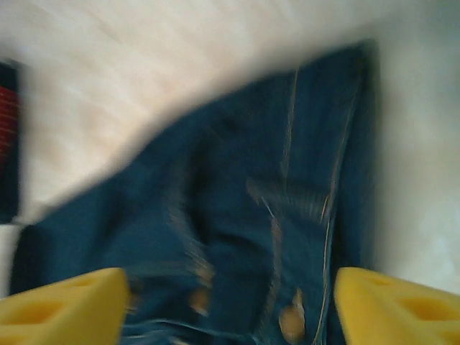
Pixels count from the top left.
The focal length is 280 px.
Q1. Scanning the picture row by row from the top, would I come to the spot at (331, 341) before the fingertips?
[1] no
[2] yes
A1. [1]

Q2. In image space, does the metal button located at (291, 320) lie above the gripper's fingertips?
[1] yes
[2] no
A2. [2]

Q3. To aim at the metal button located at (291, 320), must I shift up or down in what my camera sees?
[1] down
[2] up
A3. [1]

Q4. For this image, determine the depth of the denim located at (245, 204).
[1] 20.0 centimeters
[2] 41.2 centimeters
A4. [1]

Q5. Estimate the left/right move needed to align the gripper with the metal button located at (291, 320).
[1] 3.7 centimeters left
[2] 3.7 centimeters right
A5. [2]

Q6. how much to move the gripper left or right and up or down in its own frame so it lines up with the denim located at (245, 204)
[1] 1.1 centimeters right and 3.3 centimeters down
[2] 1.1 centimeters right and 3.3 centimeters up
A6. [1]

